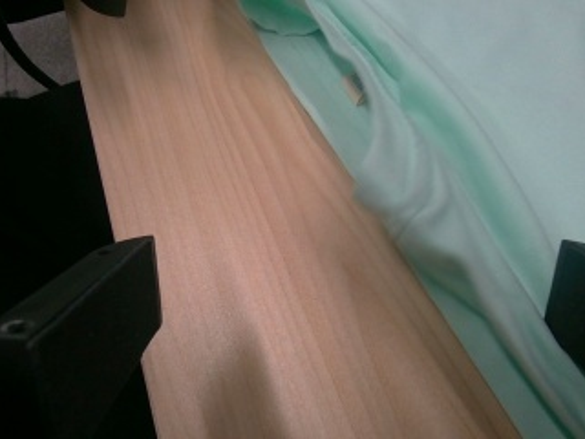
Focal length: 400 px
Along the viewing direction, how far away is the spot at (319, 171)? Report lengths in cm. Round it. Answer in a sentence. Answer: The z-distance from the camera to the spot at (319, 171) is 14 centimeters.
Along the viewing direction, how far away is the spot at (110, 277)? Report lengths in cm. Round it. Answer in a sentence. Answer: The z-distance from the camera to the spot at (110, 277) is 7 centimeters.
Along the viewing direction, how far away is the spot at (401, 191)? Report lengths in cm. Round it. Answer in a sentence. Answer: The z-distance from the camera to the spot at (401, 191) is 10 centimeters.
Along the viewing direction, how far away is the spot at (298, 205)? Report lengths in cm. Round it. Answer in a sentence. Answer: The z-distance from the camera to the spot at (298, 205) is 13 centimeters.
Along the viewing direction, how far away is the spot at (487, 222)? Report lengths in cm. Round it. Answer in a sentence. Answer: The z-distance from the camera to the spot at (487, 222) is 10 centimeters.
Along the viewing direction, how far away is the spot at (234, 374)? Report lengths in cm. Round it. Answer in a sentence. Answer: The z-distance from the camera to the spot at (234, 374) is 11 centimeters.
